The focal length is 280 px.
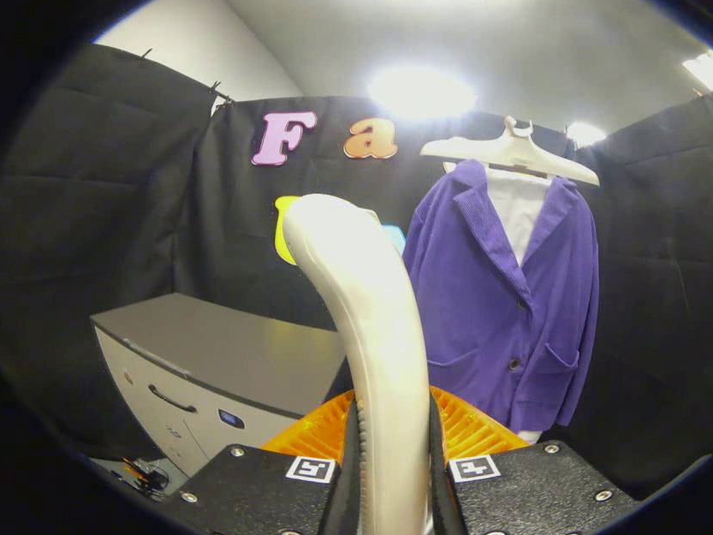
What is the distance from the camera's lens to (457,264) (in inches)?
17.73

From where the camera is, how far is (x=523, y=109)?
87.63 inches

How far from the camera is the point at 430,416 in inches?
4.05

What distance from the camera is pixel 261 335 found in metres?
0.533

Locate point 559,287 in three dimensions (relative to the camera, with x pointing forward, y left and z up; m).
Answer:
(0.397, -0.351, -0.040)

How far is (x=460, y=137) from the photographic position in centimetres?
104.8

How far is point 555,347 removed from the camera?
1.294 feet

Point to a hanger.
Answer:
[513,153]

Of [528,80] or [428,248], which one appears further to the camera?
[528,80]

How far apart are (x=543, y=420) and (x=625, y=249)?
77.3 centimetres

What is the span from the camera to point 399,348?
0.373 feet

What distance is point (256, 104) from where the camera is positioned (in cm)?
107.9

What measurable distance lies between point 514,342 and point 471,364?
3.54 inches

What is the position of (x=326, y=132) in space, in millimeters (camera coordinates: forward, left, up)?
(1086, 148, 670)

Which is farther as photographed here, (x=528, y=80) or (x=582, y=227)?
(x=528, y=80)

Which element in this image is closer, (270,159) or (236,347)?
(236,347)

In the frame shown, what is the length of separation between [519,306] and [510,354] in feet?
0.322

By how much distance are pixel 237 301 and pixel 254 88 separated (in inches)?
68.77
